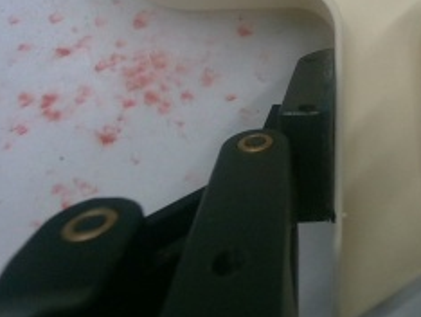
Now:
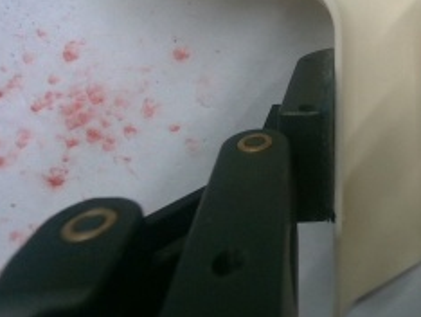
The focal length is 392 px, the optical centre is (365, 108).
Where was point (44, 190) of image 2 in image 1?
[91, 149]
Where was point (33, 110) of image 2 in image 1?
[92, 72]
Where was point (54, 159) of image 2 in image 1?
[106, 120]
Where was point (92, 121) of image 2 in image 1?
[149, 87]
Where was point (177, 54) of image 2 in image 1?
[239, 32]
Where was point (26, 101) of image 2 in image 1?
[87, 63]
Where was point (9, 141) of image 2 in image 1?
[65, 99]
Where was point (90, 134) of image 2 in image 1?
[145, 98]
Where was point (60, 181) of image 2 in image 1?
[108, 141]
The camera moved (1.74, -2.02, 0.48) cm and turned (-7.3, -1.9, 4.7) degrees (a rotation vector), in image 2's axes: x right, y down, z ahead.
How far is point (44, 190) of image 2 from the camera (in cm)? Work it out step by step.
Same point in image 1: (91, 149)
Lens distortion: too large to triangulate
Depth by eye ~ 11.3 cm
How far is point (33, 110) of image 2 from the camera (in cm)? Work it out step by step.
Same point in image 1: (92, 72)
Lens distortion: too large to triangulate
Depth by eye ~ 11.4 cm
